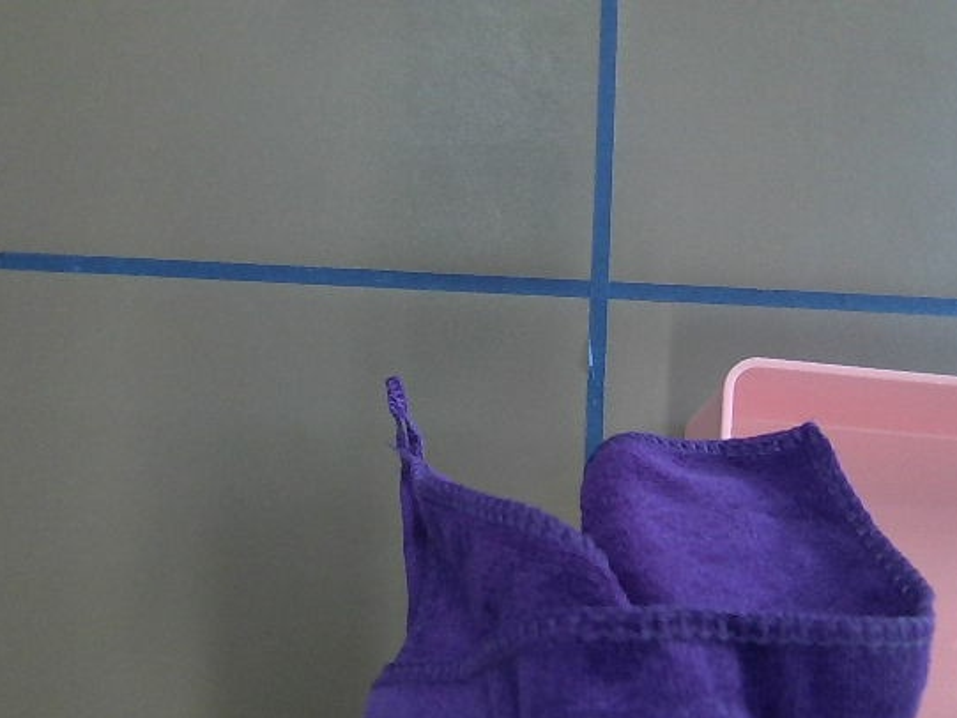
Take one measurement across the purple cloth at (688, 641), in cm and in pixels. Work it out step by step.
Real span ≈ 11.2 cm
Opposite edges: (407, 616), (927, 663)
Apparent span = √((927 − 407)² + (663 − 616)²) = 522 px
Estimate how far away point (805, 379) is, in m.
0.367
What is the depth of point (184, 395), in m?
0.445
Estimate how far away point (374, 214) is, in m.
0.461
